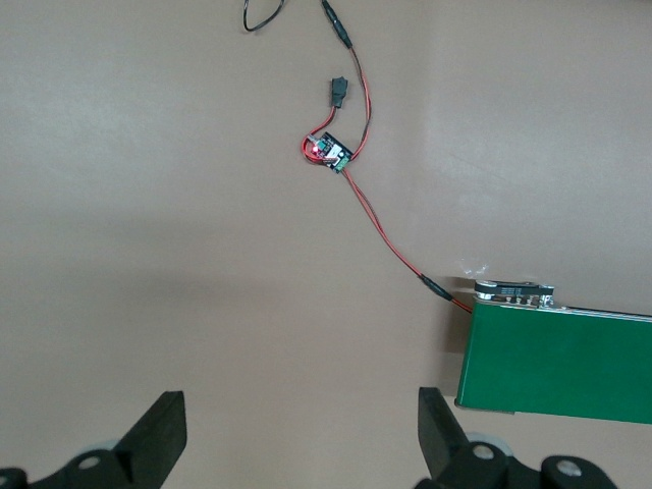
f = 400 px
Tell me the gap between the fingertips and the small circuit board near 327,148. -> around 0.424 m
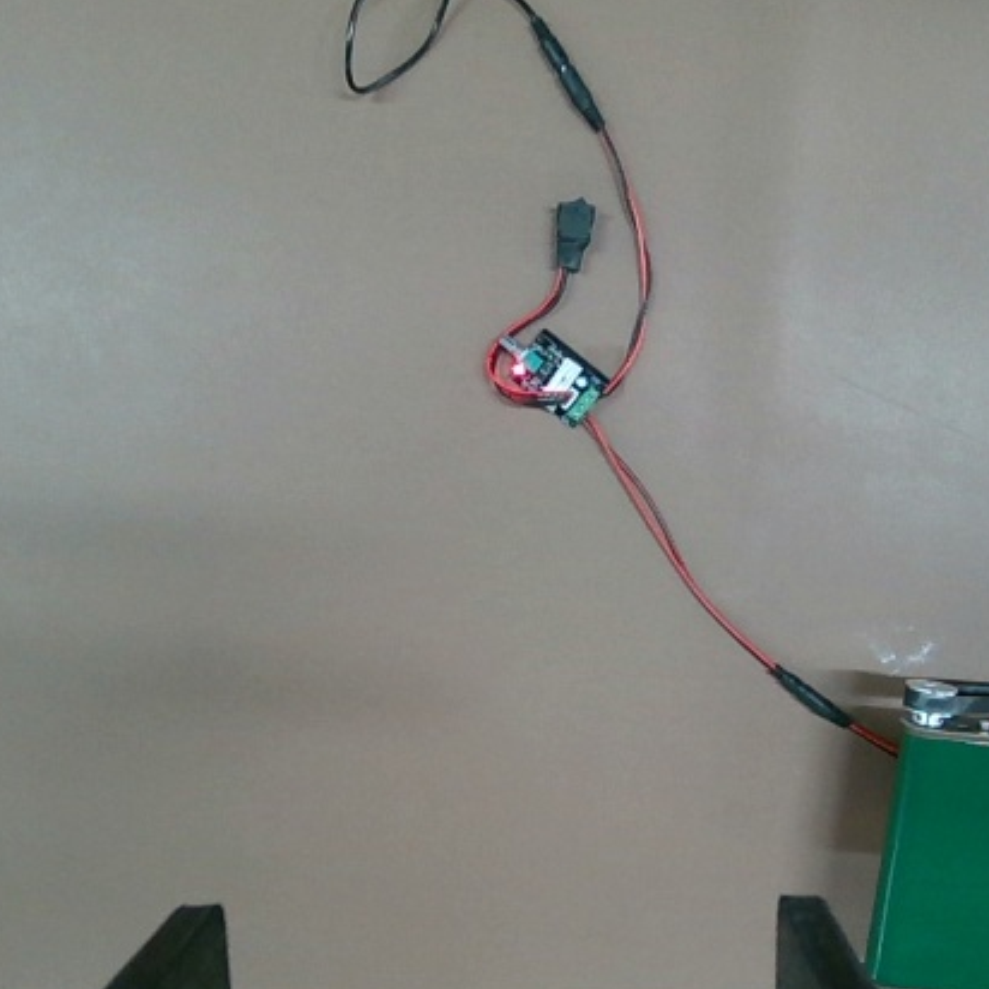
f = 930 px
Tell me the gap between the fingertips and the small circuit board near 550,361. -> around 0.410 m
